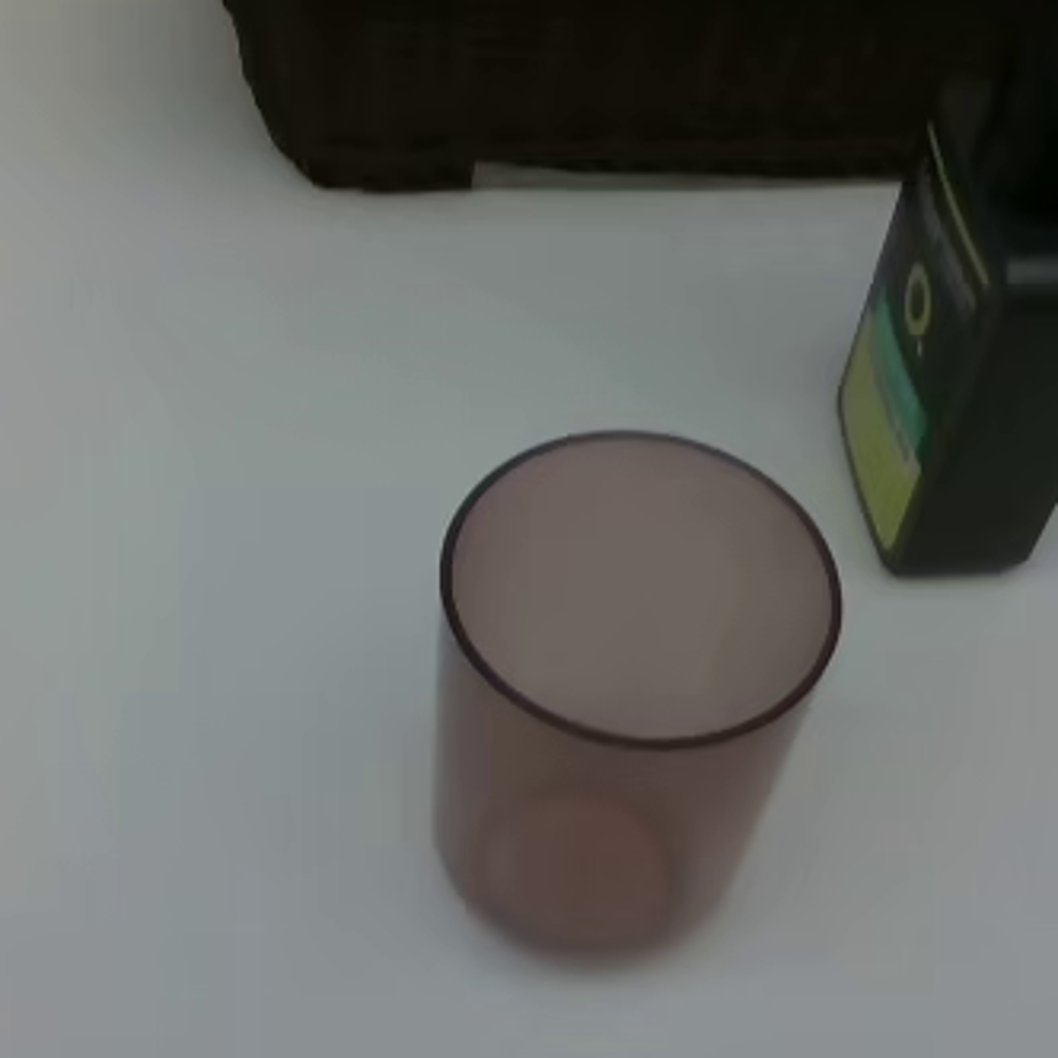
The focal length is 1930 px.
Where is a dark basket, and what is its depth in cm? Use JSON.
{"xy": [772, 33], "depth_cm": 49.8}
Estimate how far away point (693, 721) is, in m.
0.391
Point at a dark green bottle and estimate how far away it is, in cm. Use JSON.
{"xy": [1021, 272], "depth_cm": 38.8}
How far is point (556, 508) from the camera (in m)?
0.358
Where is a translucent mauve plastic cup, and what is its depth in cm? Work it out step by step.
Pixel: (638, 584)
Edges: (634, 949), (643, 436)
Apparent span = √((643 − 634)² + (949 − 436)²) = 513 px
True span ≈ 10.2 cm
Depth = focal length × true span / apparent span = 1930 × 10.2 / 513 = 38.4 cm
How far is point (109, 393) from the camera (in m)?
0.500
